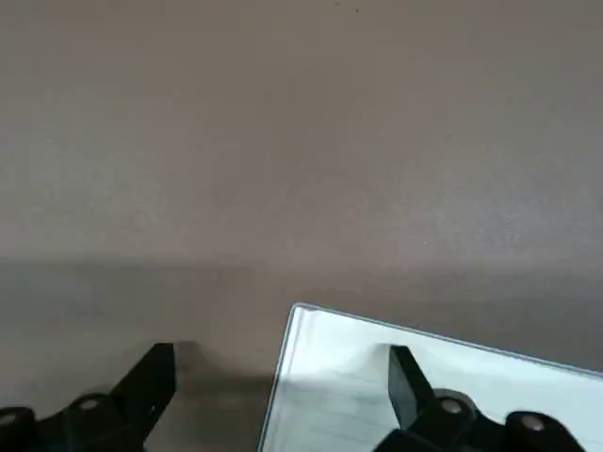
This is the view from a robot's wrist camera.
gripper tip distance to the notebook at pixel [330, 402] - 28 mm
